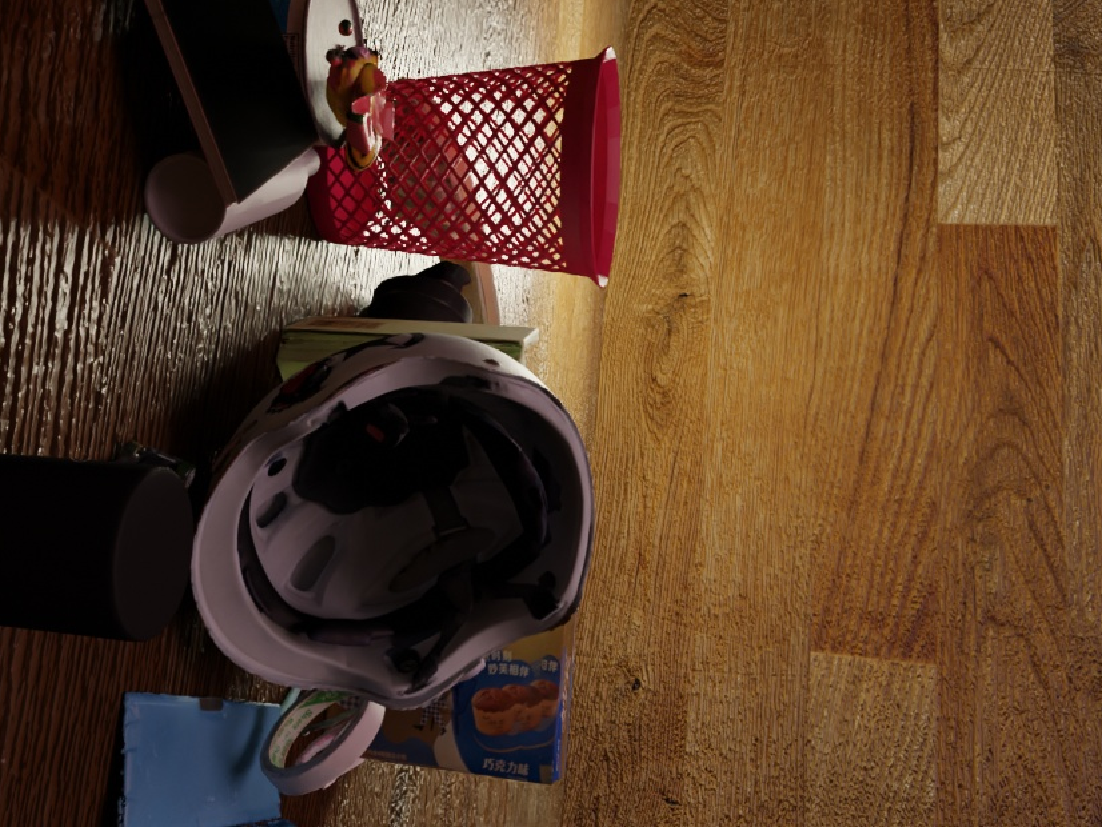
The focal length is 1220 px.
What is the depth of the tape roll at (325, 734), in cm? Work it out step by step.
Opposite edges: (266, 738), (375, 738)
True span across the view ≈ 7.3 cm
Apparent span = 375 − 266 = 109 px
Distance from the camera = focal length × true span ÷ apparent span = 1220 × 7.3 ÷ 109 = 81.7 cm
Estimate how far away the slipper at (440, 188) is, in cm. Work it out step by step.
Opposite edges: (394, 81), (495, 324)
True span across the view ≈ 24.5 cm
Apparent span = √((495 − 394)² + (324 − 81)²) = 263 px
Distance from the camera = focal length × true span ÷ apparent span = 1220 × 24.5 ÷ 263 = 113.7 cm
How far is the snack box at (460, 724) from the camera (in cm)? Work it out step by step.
Opposite edges: (365, 753), (563, 751)
True span across the view ≈ 17.2 cm
Apparent span = √((563 − 365)² + (753 − 751)²) = 198 px
Distance from the camera = focal length × true span ÷ apparent span = 1220 × 17.2 ÷ 198 = 106.0 cm
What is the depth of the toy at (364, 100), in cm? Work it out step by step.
Opposite edges: (338, 46), (372, 164)
True span across the view ≈ 8.7 cm
Apparent span = √((372 − 338)² + (164 − 46)²) = 123 px
Distance from the camera = focal length × true span ÷ apparent span = 1220 × 8.7 ÷ 123 = 86.3 cm
